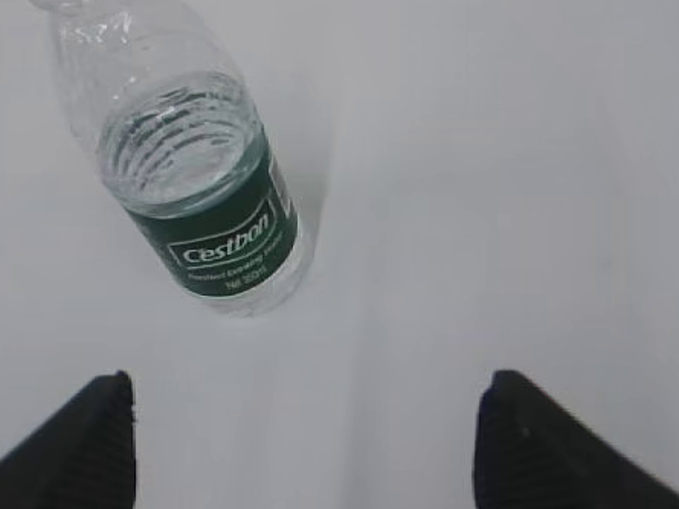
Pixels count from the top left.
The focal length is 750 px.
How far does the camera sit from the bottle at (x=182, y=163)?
24.4 cm.
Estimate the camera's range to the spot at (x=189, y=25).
23.4 cm.
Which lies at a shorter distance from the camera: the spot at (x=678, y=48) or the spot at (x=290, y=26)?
The spot at (x=678, y=48).
